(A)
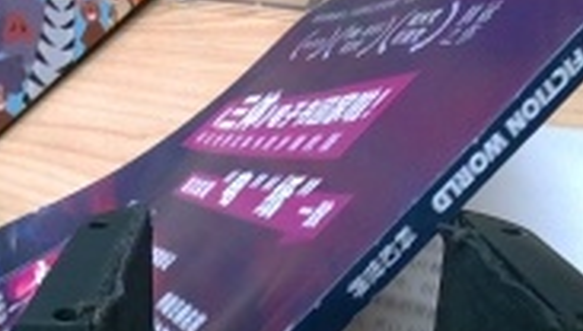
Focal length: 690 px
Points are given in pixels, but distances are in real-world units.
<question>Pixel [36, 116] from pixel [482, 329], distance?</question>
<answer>About 0.271 metres apart.</answer>
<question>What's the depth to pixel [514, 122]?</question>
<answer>I'd estimate 0.099 metres.</answer>
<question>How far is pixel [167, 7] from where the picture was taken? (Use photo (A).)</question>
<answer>Pixel [167, 7] sits about 0.364 metres away.</answer>
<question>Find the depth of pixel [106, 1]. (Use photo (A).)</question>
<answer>It's 0.348 metres away.</answer>
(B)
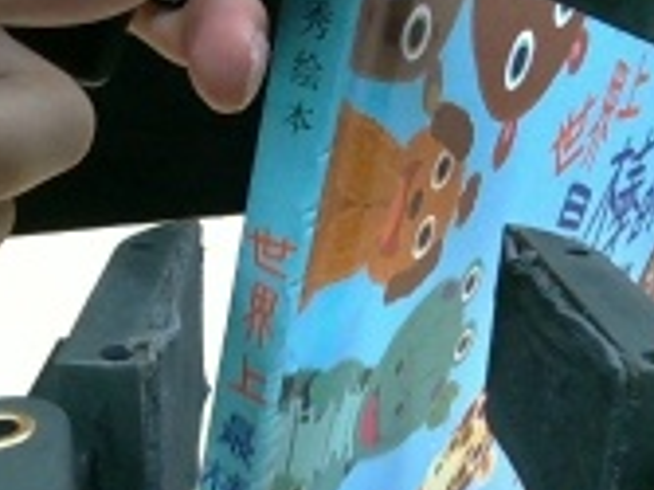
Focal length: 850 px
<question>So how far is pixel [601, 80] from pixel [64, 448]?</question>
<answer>Roughly 0.169 metres.</answer>
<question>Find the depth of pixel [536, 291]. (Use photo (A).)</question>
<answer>That's 0.082 metres.</answer>
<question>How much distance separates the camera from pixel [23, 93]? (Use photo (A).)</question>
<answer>Roughly 0.315 metres from the viewpoint.</answer>
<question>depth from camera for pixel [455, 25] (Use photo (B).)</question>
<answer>I'd estimate 0.132 metres.</answer>
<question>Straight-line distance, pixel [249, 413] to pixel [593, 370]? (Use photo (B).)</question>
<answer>It's about 0.040 metres.</answer>
